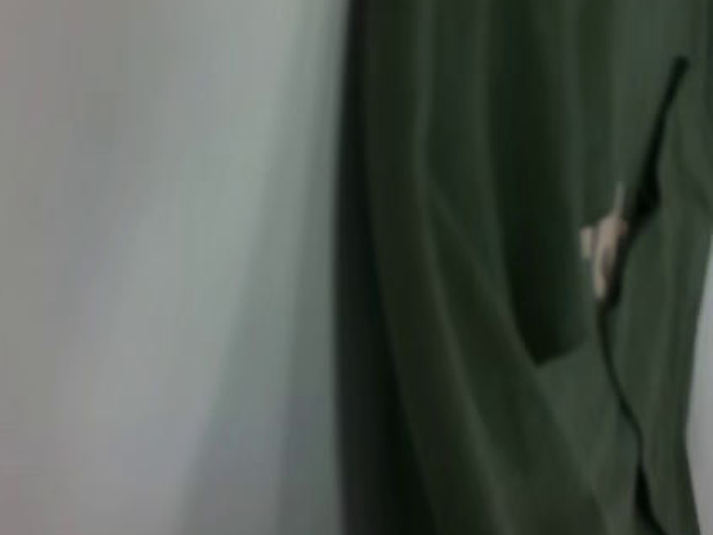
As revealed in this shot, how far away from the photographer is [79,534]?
12.7cm

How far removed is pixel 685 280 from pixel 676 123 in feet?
0.233

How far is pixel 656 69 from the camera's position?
43.0 cm

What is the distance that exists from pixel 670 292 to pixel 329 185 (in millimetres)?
295

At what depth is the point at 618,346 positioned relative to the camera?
0.380 meters

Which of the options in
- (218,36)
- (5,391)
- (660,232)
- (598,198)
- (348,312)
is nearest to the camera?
(5,391)

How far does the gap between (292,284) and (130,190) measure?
0.044 metres

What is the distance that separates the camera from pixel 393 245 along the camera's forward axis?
197mm

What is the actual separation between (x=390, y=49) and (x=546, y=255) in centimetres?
7.6

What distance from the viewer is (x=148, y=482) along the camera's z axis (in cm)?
13.9

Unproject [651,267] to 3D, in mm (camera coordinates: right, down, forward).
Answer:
(118, 0, 412)

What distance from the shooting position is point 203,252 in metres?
0.147

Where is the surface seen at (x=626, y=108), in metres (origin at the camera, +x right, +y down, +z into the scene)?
(0.100, -0.059, 0.381)

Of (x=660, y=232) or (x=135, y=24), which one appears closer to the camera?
(x=135, y=24)

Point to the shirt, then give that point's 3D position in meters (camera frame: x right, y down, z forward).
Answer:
[499, 279], at (0.032, 0.003, 0.233)

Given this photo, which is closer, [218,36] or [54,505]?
[54,505]

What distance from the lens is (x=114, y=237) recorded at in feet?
0.428

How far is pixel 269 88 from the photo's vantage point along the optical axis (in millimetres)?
161
